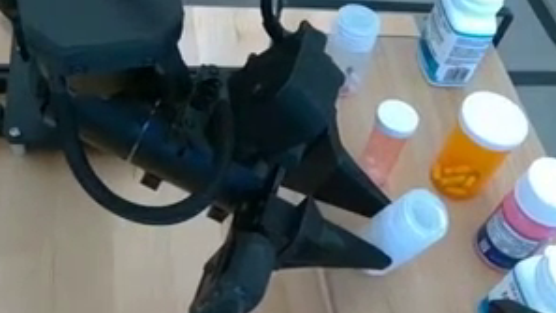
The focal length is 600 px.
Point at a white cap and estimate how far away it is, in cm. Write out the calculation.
Location: (493, 120)
Endpoints: (463, 106), (525, 137)
Span in pixels = √((525 - 463)² + (137 - 106)²) = 69 px
True span ≈ 4.4 cm
Distance = focal length · true span / span in pixels = 600 · 4.4 / 69 = 38.3 cm
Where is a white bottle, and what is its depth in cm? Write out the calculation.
Location: (461, 23)
Endpoints: (433, 11), (490, 42)
Span in pixels = √((490 - 433)² + (42 - 11)²) = 65 px
True span ≈ 4.9 cm
Distance = focal length · true span / span in pixels = 600 · 4.9 / 65 = 45.2 cm
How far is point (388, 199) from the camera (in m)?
0.378
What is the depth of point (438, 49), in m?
0.461
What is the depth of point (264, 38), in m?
0.699
